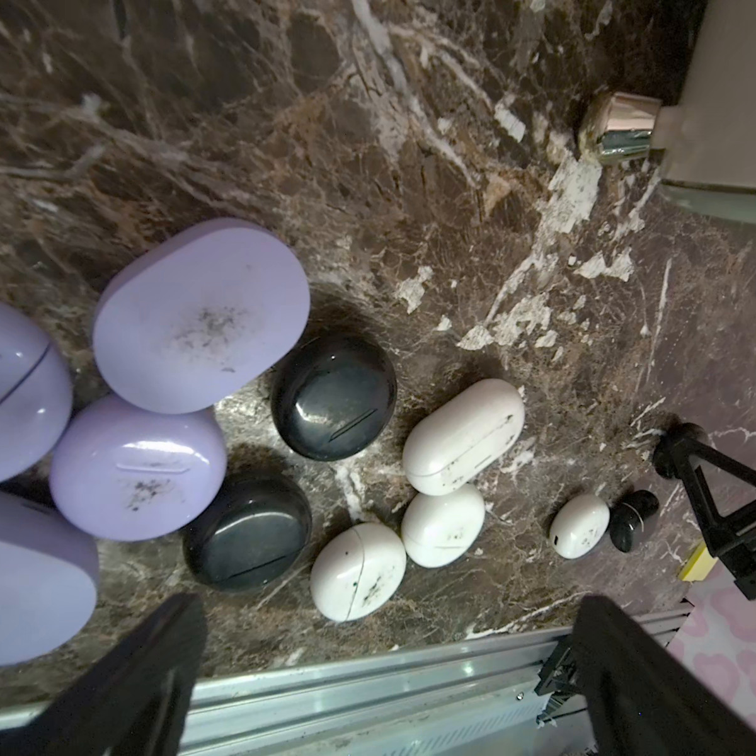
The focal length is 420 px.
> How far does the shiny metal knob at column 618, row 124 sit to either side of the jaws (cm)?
right: 8.9 cm
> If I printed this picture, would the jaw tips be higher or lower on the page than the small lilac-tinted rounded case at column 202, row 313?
lower
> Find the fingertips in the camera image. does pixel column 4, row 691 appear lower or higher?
lower
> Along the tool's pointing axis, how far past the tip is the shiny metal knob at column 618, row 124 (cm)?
approximately 12.5 cm
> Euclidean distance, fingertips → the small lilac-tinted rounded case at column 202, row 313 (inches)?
approximately 3.3 in
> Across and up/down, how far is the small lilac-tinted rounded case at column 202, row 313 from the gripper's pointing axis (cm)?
left: 4.9 cm, up: 5.2 cm
